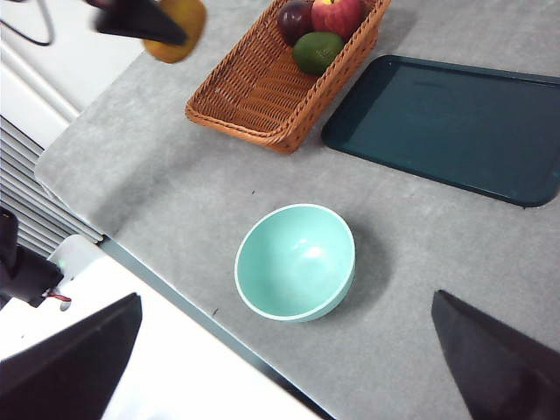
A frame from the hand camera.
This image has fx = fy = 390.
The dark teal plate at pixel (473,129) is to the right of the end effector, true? yes
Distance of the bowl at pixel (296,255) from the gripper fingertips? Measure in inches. approximately 11.8 in
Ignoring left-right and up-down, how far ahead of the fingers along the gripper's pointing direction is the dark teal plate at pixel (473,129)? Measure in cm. approximately 33.0 cm
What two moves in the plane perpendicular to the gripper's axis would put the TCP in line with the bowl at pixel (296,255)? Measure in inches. 0.4 in to the right and 5.0 in down
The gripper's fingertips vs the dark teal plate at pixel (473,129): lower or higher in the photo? lower
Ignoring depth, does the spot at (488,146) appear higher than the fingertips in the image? yes
